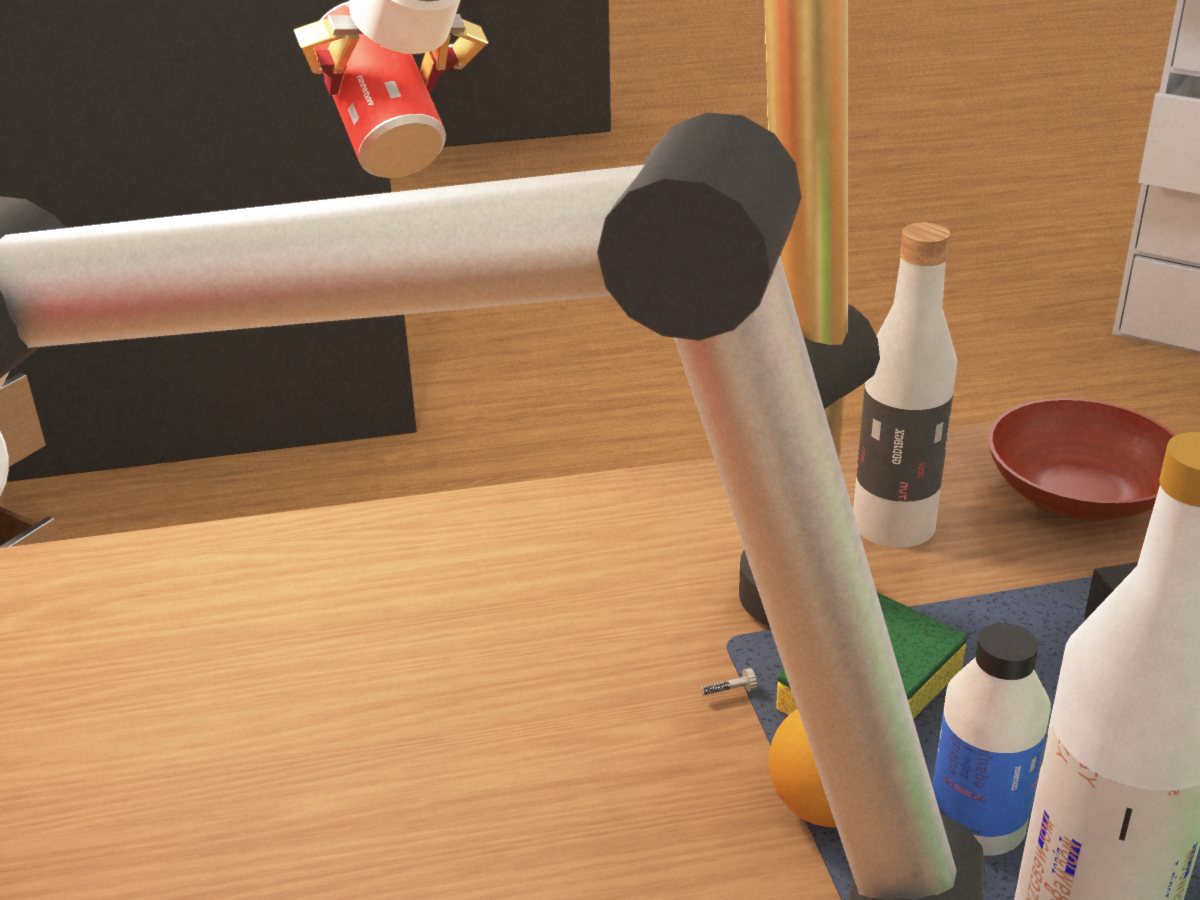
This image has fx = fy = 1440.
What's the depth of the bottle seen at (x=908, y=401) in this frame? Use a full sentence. The camera is separated from the bottle seen at (x=908, y=401) by 0.963 m.
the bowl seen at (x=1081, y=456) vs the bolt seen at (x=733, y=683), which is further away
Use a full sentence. As for the bowl seen at (x=1081, y=456) and the bolt seen at (x=733, y=683), the farther away is the bowl.
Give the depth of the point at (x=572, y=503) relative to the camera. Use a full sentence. The camera sees the point at (x=572, y=503) at a depth of 1.082 m.
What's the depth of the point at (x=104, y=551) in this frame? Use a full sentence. The point at (x=104, y=551) lies at roughly 1.044 m from the camera.
